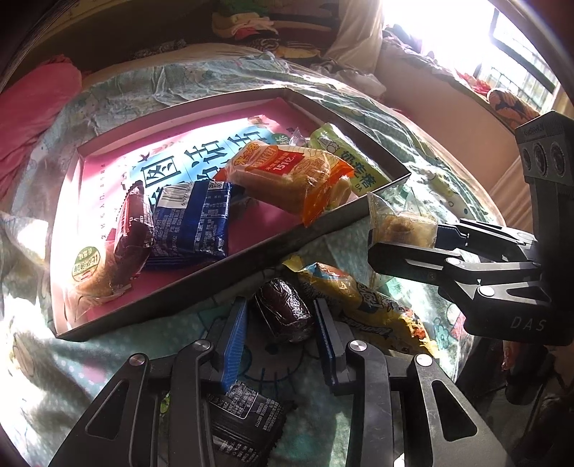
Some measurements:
(1) After turning the image a quarter turn counterclockwise, would the orange packet at pixel (294,172) sit above or below the blue packet at pixel (194,223)? Answer in JSON.
Solution: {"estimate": "above"}
(2) Should a centred tool travel towards or away from the left side of the frame to grab the blue packet at pixel (194,223)? Answer in JSON.
Solution: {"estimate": "towards"}
(3) Suppose the picture is drawn on a screen starting at its top row. Which shows up first, the dark red wrapped snack or the blue packet at pixel (194,223)? Answer in JSON.
Solution: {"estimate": "the blue packet"}
(4) If you tore the picture into two strips with a vertical tear separating the yellow packet at pixel (377,305) from the dark red wrapped snack, which strip would the yellow packet at pixel (377,305) be on, the right or left strip? Answer in JSON.
Solution: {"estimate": "right"}
(5) To slide the black packet at pixel (244,424) away from the yellow packet at pixel (377,305), which way do I push it, right or left, from the camera's view? Answer in JSON.
Solution: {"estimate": "left"}
(6) Does nudging the dark red packet at pixel (133,234) toward the right edge of the picture mean closing in on the dark red wrapped snack sideways? Answer in JSON.
Solution: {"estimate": "yes"}
